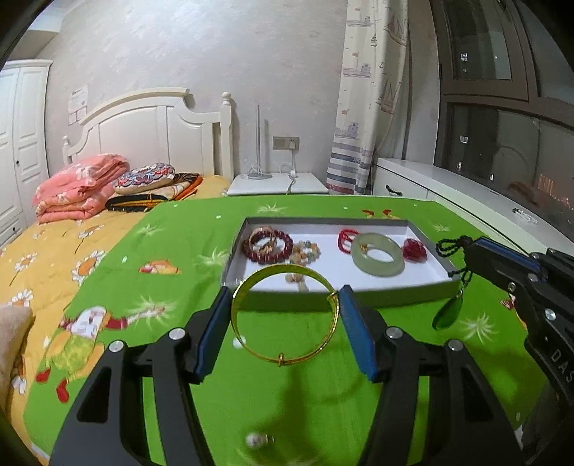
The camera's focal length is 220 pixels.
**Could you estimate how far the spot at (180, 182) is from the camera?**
1.094 meters

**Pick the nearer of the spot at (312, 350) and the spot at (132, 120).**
the spot at (312, 350)

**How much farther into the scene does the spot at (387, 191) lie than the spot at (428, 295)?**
0.667 meters

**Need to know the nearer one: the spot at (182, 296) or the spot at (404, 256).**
the spot at (182, 296)

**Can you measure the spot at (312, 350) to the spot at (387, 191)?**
0.869 meters

